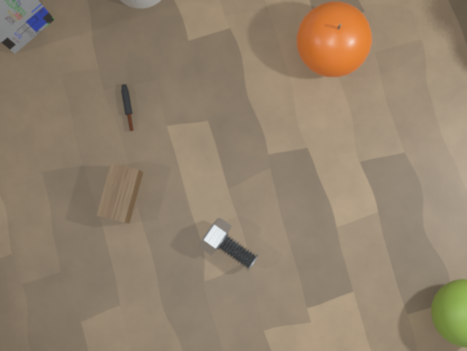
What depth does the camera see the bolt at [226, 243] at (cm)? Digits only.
62.5
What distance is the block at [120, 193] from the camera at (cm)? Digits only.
62.9
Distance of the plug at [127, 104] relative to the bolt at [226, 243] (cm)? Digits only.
17.6
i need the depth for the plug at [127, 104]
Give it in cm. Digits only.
65.8
